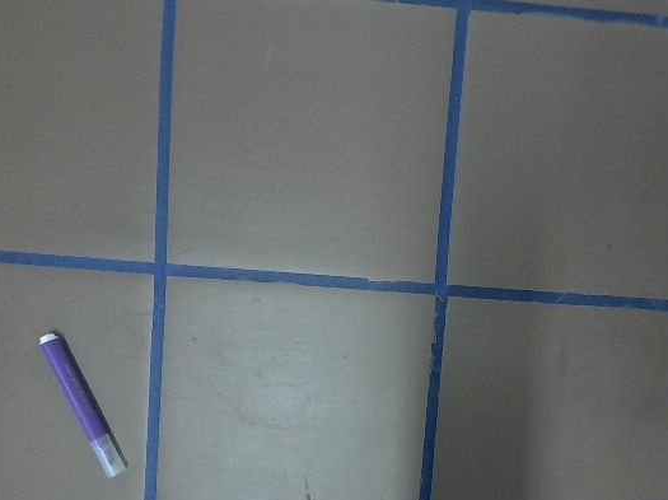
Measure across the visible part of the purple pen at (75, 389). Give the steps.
Real size ≈ 13.3 cm
Endpoints: (47, 334), (118, 472)
Size in pixels = √((118 − 47)² + (472 − 334)²) = 155 px
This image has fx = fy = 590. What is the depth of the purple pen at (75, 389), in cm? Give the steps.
Depth = focal length × real size ÷ size in pixels = 590 × 13.3 ÷ 155 = 50.6 cm
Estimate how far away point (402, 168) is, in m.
0.499
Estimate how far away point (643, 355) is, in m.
0.519
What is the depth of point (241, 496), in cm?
52.2
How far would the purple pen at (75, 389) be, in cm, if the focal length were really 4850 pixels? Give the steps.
Depth = focal length × real size ÷ size in pixels = 4850 × 13.3 ÷ 155 = 416.2 cm
